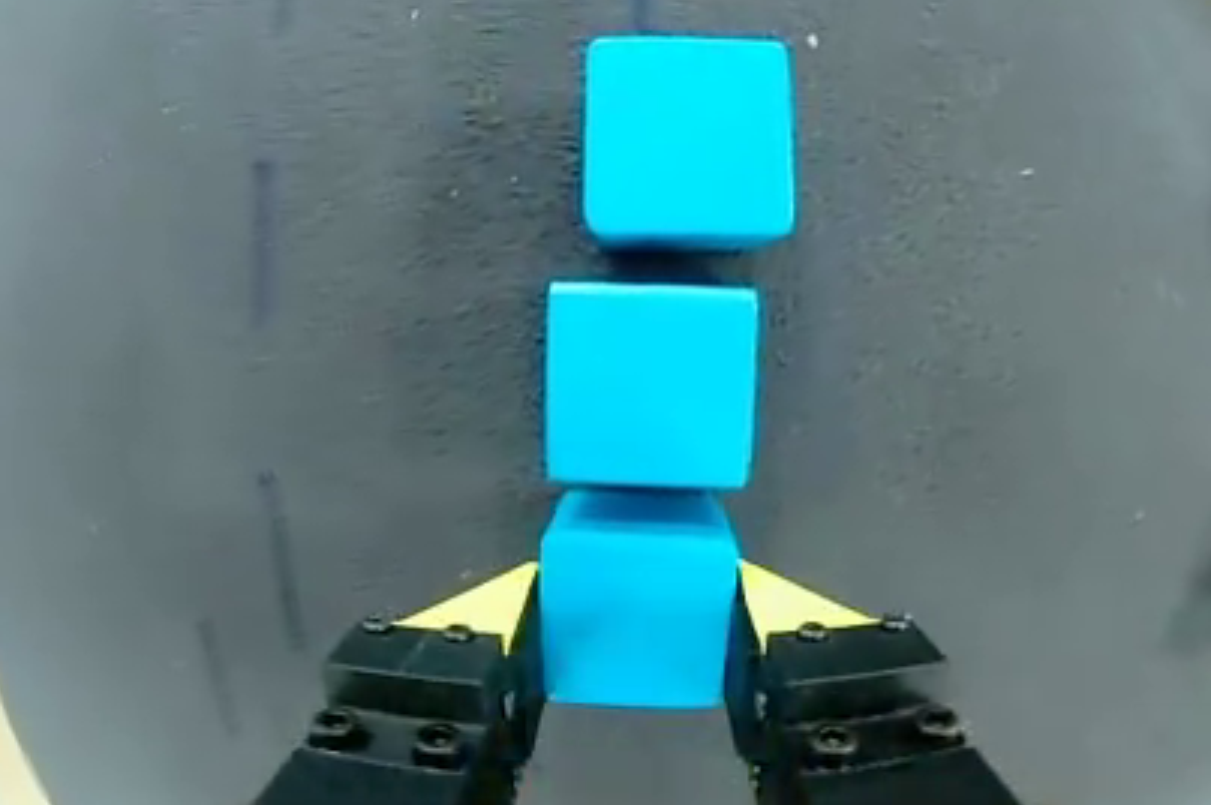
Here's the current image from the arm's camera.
Could you tell me the width of the blue cube at (x=686, y=115), in centimetres? Just the number.
3.0
